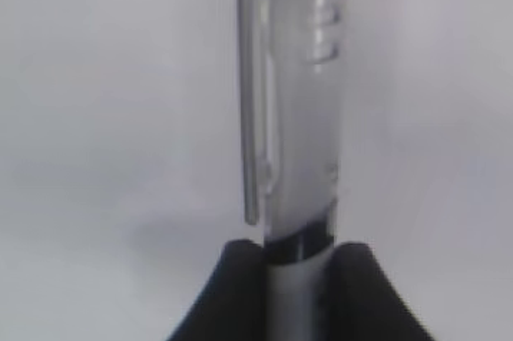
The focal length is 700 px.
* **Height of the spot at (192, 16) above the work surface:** 0 millimeters
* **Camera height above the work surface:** 138 millimeters
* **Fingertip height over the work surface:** 33 millimeters
